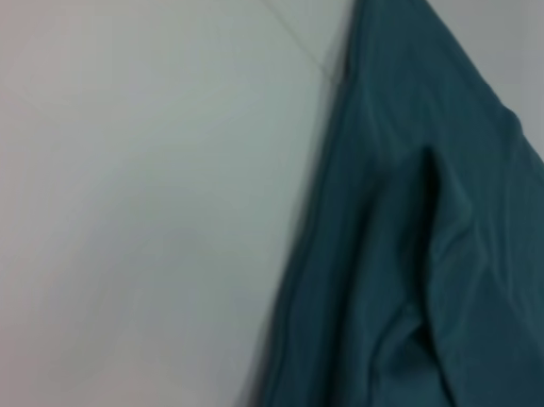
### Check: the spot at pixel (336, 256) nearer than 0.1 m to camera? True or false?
False.

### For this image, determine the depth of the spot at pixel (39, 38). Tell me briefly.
About 0.20 m from the camera.

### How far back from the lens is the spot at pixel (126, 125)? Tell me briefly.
The camera is 0.22 m from the spot at pixel (126, 125).

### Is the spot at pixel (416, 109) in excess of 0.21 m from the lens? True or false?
True.

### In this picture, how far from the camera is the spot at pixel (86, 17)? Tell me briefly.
The spot at pixel (86, 17) sits about 0.22 m away.

